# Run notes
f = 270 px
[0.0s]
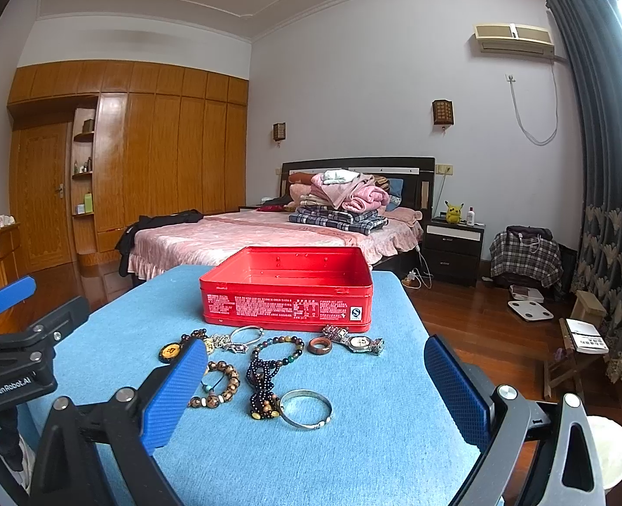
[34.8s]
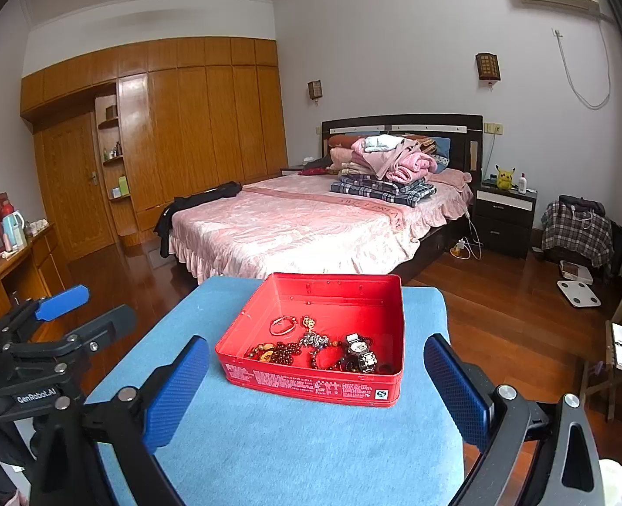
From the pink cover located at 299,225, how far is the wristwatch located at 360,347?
around 0.83 m

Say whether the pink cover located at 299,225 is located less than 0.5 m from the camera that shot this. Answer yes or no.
no

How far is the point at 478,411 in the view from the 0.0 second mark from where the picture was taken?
around 0.06 m

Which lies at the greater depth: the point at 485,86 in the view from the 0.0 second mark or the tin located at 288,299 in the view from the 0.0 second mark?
the point at 485,86 in the view from the 0.0 second mark

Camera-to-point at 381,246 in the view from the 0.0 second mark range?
around 1.67 m

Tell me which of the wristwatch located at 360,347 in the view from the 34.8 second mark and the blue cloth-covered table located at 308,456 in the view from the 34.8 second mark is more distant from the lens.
the wristwatch

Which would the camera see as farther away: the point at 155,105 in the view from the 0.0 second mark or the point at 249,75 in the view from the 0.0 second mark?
the point at 249,75 in the view from the 0.0 second mark

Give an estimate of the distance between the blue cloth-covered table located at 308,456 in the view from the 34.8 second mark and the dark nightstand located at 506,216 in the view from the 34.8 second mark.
around 1.98 m

